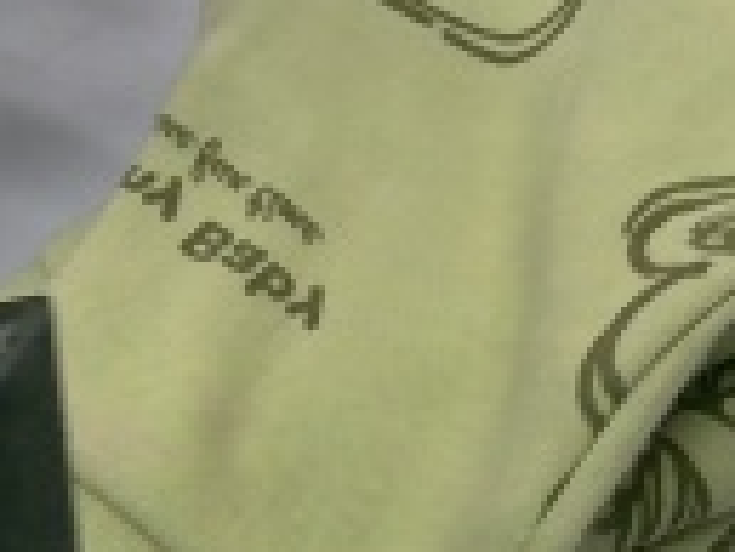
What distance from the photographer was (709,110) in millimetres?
165

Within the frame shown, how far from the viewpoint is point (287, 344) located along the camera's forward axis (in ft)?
0.519

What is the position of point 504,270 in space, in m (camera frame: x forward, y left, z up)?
(0.164, -0.018, 0.001)

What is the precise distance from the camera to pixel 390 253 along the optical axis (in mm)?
167

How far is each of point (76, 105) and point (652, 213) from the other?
150 mm

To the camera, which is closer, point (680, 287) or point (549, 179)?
point (680, 287)

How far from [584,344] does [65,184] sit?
13.9 centimetres

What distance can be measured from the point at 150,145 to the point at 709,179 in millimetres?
76

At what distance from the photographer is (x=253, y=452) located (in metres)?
0.150

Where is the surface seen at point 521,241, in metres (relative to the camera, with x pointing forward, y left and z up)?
(0.165, -0.021, 0.004)

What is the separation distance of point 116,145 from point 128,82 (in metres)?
0.020

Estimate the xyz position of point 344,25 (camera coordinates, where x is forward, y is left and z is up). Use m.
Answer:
(0.189, 0.003, 0.037)

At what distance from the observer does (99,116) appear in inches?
10.23

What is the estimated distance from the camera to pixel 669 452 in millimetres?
149

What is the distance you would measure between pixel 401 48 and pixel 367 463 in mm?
69

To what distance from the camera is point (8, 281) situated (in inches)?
7.84

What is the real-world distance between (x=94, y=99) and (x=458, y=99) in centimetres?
10.7

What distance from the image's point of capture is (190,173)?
17.3cm

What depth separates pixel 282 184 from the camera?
0.172 meters
